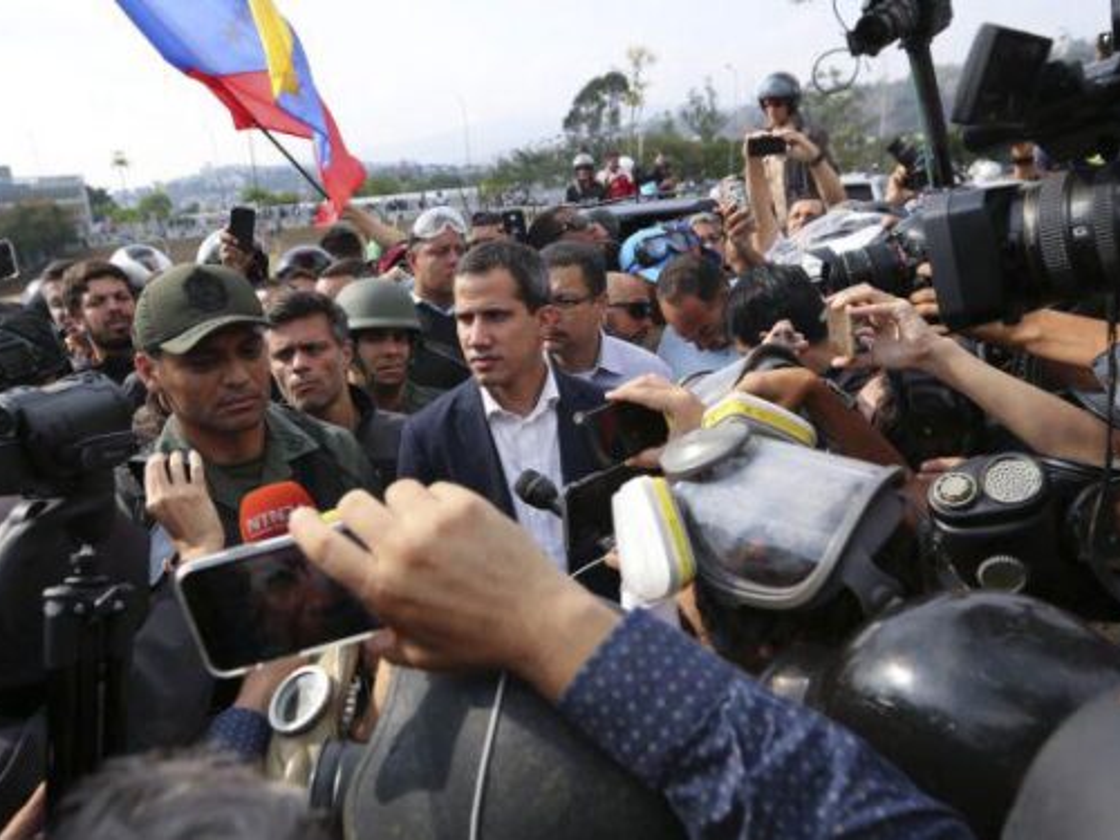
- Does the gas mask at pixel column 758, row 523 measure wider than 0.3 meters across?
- No
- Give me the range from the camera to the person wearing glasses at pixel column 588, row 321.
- Roughly 3.32 meters
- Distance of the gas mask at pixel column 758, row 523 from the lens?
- Roughly 1.27 meters
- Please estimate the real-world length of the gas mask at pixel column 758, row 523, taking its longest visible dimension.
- Roughly 0.29 meters
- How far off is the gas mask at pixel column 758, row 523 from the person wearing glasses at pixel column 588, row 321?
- Roughly 2.08 meters
